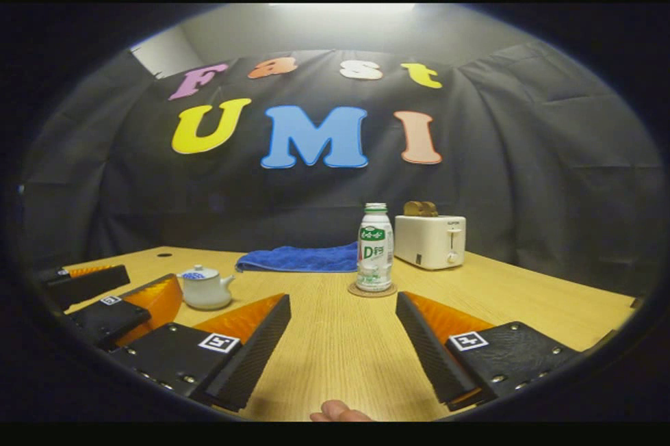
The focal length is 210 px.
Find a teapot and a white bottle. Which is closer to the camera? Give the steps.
Teapot: at (205, 289), depth ~ 24.5 cm
White bottle: at (375, 228), depth ~ 34.6 cm
Compare the depths: 24.5 < 34.6
Answer: teapot
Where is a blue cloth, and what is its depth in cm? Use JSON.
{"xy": [293, 259], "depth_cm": 51.9}
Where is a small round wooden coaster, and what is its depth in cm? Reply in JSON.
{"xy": [354, 290], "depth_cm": 35.9}
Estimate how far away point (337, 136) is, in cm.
63.4
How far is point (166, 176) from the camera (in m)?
0.60
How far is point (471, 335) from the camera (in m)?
0.07
